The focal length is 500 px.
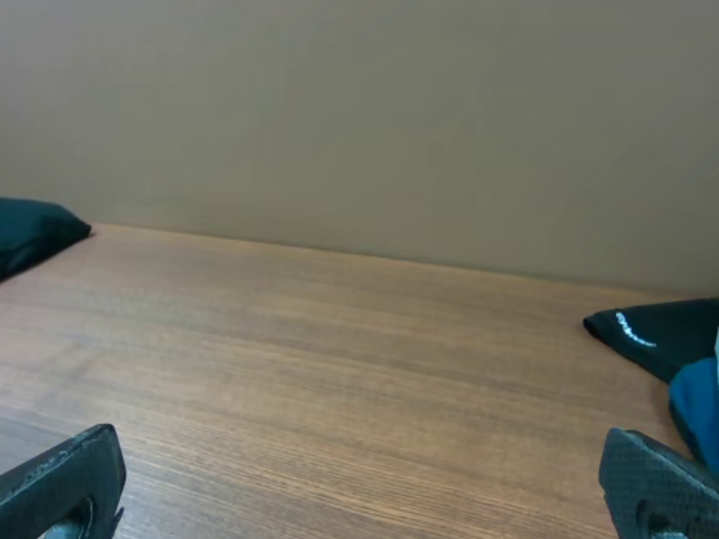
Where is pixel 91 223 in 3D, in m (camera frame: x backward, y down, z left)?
(-0.786, -0.072, 0.418)

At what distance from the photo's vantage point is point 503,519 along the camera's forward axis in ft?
0.985

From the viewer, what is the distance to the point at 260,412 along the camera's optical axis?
39.0cm

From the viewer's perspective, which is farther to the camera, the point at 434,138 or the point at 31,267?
the point at 31,267

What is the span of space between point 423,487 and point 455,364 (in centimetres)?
14.2

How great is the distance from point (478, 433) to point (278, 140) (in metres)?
0.437

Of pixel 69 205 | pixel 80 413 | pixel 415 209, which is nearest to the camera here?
pixel 80 413

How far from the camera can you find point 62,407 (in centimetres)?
39.6

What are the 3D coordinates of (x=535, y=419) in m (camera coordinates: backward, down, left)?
(-0.378, 0.116, -0.135)

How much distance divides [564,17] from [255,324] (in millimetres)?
435

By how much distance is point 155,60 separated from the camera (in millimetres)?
640

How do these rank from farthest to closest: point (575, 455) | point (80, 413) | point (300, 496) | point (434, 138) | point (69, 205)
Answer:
point (69, 205) → point (434, 138) → point (80, 413) → point (575, 455) → point (300, 496)

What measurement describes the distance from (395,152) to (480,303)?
0.674 ft

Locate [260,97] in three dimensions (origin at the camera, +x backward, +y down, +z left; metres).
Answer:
(-0.619, -0.213, 0.122)

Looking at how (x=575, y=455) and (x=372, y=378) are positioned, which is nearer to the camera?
(x=575, y=455)

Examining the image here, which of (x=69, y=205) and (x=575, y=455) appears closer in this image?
(x=575, y=455)

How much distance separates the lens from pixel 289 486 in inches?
12.80

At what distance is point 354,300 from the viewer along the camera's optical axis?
554mm

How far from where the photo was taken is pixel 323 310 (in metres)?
0.533

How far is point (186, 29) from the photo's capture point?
0.610 meters

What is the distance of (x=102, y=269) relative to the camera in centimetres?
62.9

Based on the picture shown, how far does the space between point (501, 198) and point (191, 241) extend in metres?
0.429

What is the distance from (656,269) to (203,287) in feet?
1.725
